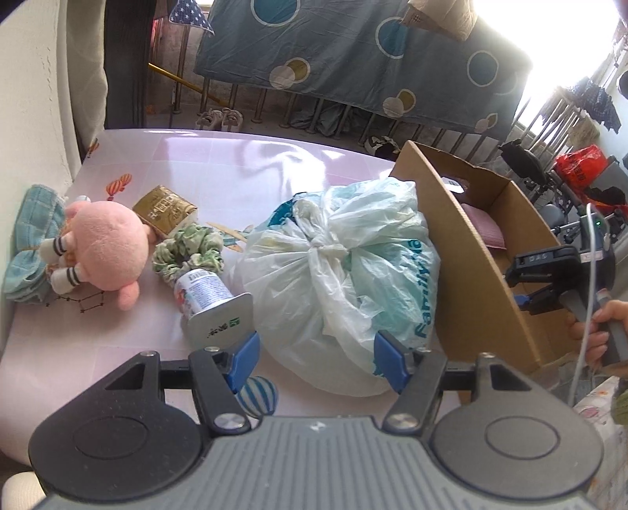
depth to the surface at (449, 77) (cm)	117.4
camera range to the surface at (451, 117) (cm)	137.4
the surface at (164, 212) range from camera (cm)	32.0
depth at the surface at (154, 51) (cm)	98.1
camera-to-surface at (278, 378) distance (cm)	26.1
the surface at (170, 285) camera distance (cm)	28.7
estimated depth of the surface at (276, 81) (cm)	119.1
